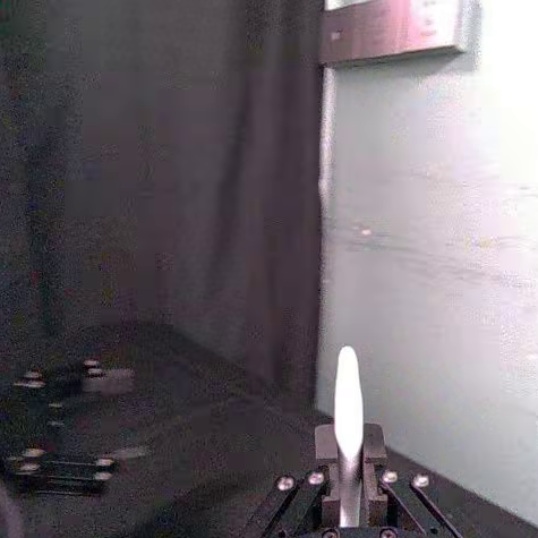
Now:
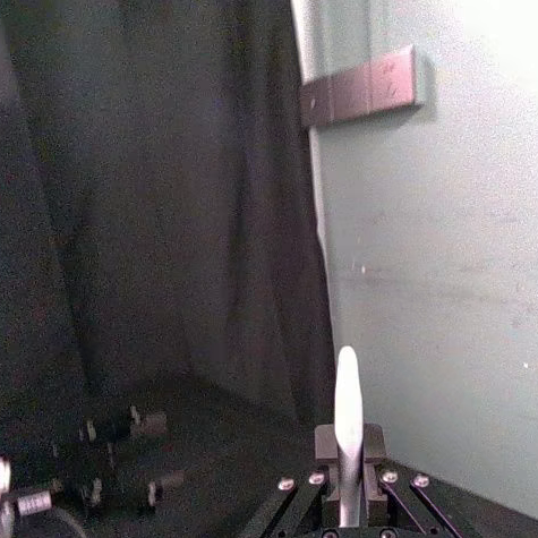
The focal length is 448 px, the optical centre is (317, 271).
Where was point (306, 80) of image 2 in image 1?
[330, 7]
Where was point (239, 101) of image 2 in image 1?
[250, 20]
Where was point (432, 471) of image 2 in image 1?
[410, 453]
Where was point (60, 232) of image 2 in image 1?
[24, 144]
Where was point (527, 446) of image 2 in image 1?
[518, 441]
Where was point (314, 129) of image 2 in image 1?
[332, 66]
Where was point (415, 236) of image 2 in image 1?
[429, 201]
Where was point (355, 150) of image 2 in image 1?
[374, 96]
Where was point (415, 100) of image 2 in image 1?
[454, 43]
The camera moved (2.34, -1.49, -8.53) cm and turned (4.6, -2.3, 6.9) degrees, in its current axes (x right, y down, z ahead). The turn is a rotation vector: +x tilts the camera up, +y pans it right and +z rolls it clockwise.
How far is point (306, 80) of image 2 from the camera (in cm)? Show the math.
Match in image 1: (330, 7)
Lens distortion: small
Corrected for the turn = (330, 7) rotated by (-4.6, 2.3, -6.9) degrees = (319, 52)
Parallax in y = 52 - 80 = -28 px
Pixels from centre = 52 - 271 = -219 px
Depth = (focal length * move down - pixels from centre * move ahead) / parallax = (448 * (-1.49) - (-219) * (-8.53)) / (-28) = (-667.52 - 1868.07) / (-28) = -2535.59 / (-28) = 90.6 cm
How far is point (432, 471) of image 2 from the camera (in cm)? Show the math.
Match in image 1: (410, 453)
Lens distortion: small
Corrected for the turn = (410, 453) rotated by (-4.6, 2.3, -6.9) degrees = (457, 484)
Parallax in x = 457 - 432 = 25 px
Pixels from centre = 457 - 317 = 140 px
Depth = (focal length * move right - pixels from centre * move ahead) / parallax = (448 * 2.34 - 140 * (-8.53)) / 25 = (1048.32 - (-1194.2)) / 25 = 2242.52 / 25 = 89.7 cm
